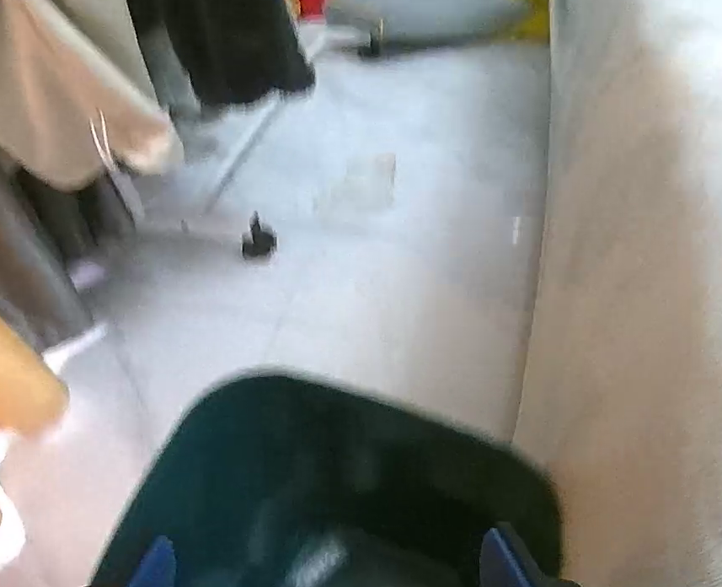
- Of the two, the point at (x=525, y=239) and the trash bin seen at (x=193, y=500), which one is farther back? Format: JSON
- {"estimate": "point at (x=525, y=239)"}
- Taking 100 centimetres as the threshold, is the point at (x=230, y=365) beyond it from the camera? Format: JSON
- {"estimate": false}
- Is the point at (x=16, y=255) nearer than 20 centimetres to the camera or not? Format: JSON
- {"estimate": false}
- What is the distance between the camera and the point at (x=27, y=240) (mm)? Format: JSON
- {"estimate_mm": 540}
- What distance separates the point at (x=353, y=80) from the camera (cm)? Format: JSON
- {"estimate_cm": 105.6}
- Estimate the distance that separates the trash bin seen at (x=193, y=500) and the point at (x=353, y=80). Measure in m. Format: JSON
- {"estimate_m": 0.974}
